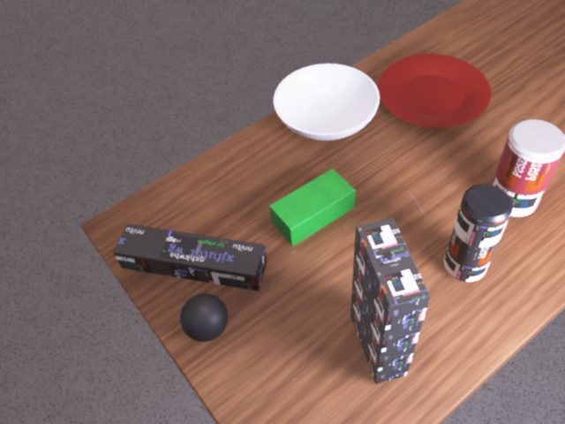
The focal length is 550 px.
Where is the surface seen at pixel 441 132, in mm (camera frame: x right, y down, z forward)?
(245, -123, 849)

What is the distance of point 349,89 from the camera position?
2.944 feet

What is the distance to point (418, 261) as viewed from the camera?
2.342 ft

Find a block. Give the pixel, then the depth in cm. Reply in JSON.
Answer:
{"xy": [312, 207], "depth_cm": 72.9}

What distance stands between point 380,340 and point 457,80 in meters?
0.536

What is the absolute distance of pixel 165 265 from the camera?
703 millimetres

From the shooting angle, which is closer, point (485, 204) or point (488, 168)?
point (485, 204)

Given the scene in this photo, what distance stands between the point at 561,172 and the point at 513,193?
0.129 metres

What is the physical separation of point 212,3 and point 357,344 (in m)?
2.371

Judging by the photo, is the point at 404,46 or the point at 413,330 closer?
the point at 413,330

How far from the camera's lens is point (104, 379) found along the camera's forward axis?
1.563m

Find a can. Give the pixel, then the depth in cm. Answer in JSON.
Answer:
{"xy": [529, 163], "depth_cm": 66.1}

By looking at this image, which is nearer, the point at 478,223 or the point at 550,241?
the point at 478,223

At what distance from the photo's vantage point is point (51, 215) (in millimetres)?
1938

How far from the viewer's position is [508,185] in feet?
2.309

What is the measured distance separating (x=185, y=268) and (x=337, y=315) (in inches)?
7.83

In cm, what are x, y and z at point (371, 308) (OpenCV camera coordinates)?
(8.8, 9.6, 54.6)

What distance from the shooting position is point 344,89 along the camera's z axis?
0.901 meters

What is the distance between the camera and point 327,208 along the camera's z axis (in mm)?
731

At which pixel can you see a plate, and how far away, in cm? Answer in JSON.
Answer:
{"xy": [434, 90], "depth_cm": 90.0}
